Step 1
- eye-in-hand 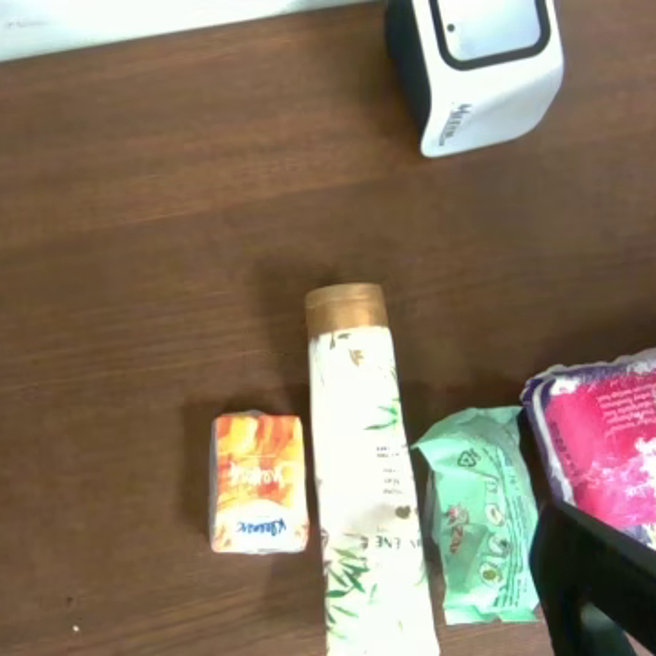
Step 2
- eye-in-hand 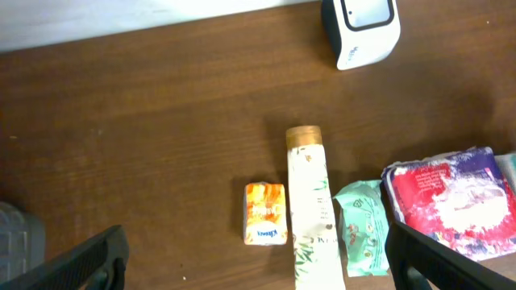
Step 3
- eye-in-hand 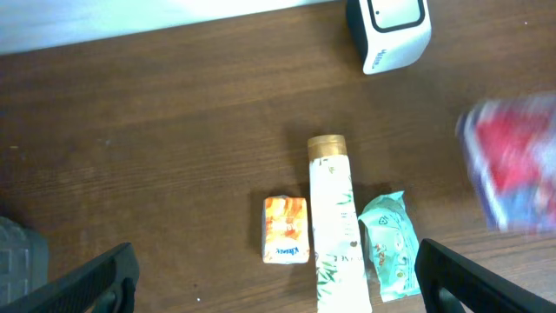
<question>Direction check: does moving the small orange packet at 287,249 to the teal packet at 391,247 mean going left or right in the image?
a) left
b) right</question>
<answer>b</answer>
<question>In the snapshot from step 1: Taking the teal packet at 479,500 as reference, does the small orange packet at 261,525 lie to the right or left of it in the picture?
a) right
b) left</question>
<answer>b</answer>
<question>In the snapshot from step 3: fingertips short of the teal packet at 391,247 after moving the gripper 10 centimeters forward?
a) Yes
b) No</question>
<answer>a</answer>
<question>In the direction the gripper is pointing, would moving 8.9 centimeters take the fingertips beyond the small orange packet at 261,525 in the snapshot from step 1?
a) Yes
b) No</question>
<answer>b</answer>
